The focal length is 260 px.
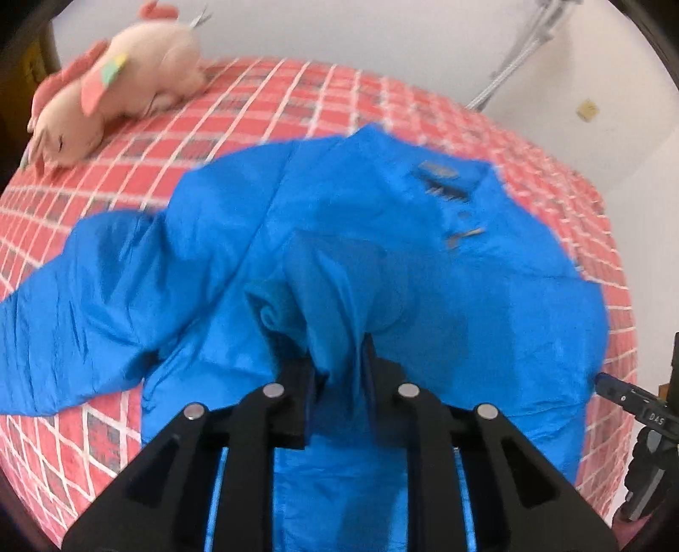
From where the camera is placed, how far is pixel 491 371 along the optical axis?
176mm

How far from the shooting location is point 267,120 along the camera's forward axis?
0.27 meters

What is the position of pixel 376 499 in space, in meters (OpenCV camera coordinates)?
(0.025, 0.147, 0.128)

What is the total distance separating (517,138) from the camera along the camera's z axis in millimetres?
401

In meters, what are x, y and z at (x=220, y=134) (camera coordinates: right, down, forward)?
(-0.138, -0.167, 0.244)

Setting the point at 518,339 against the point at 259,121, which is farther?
the point at 259,121

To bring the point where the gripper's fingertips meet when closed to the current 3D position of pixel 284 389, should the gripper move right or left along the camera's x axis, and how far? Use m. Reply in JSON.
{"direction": "left", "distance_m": 0.018}

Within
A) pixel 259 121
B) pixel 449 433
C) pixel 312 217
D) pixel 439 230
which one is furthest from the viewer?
pixel 259 121

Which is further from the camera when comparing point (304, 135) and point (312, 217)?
point (304, 135)

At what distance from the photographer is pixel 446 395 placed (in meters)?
0.16

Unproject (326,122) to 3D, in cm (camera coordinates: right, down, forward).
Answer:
(-1.6, -19.2, 27.9)

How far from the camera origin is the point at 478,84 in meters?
0.55

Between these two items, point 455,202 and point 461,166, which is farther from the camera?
point 461,166

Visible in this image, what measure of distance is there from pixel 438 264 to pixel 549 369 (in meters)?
0.17

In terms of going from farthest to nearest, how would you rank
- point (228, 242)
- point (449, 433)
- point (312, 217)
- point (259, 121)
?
point (259, 121), point (312, 217), point (228, 242), point (449, 433)

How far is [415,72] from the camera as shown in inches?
23.05

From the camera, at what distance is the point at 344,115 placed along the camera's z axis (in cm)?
29.2

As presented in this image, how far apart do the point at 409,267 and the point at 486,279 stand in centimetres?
8.4

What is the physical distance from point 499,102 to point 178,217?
1001 millimetres

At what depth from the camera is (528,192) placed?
0.32m

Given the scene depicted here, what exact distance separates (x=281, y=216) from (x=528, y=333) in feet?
0.82

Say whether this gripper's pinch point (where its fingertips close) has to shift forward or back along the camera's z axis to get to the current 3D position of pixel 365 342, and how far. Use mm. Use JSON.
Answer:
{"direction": "back", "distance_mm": 19}

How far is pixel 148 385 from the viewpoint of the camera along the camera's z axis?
0.426 ft

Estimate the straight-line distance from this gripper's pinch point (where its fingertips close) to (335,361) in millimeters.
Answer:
26

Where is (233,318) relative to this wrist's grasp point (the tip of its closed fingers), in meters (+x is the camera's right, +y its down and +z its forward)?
(-0.068, -0.010, 0.027)

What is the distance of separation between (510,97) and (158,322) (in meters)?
1.07

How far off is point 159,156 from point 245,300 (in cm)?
21.7
